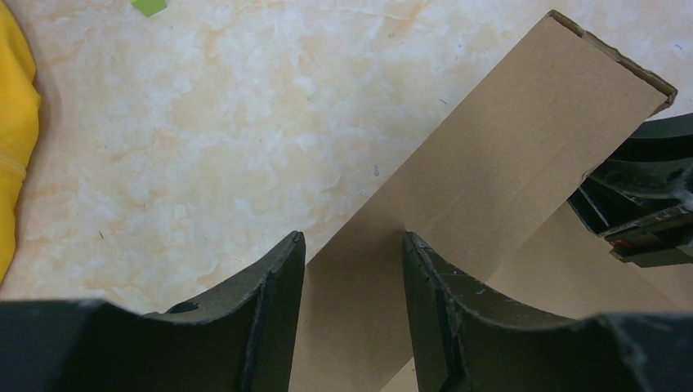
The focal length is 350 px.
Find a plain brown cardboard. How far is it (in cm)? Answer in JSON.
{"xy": [549, 113], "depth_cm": 14.9}
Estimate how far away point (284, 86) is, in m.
0.351
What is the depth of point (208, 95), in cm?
35.9
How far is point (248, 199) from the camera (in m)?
0.347
